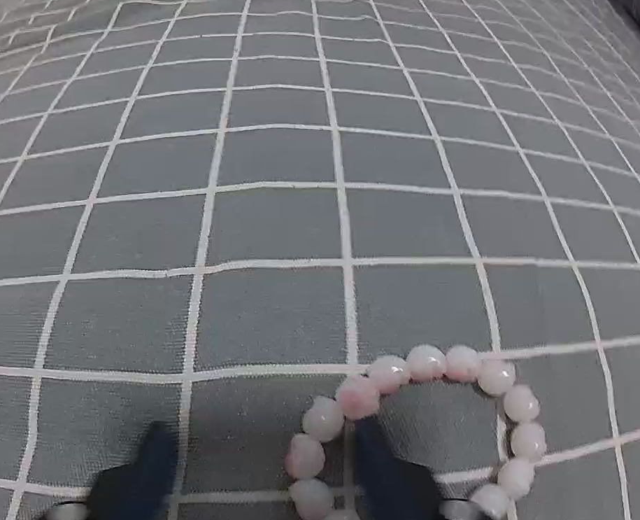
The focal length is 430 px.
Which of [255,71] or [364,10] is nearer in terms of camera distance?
[255,71]

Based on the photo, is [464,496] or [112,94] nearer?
[464,496]

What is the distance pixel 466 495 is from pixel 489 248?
9.2 cm

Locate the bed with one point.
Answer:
(266, 166)

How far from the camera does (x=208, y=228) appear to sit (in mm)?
150

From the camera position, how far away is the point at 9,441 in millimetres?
95

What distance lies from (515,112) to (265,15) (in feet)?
0.59

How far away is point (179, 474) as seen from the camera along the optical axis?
99mm

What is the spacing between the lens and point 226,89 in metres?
0.21

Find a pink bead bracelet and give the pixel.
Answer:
[413, 446]

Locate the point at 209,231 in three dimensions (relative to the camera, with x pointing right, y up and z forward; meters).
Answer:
(-0.039, 0.011, 0.149)

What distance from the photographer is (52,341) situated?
0.12 m

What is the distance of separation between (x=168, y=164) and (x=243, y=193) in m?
0.04

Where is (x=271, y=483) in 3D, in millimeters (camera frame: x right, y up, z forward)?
(-12, -58, 101)

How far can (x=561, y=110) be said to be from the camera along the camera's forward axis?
0.25 metres

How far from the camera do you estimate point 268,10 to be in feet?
0.91

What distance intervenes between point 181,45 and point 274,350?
0.21 metres

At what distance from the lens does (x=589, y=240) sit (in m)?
0.17

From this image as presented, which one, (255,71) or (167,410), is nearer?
(167,410)
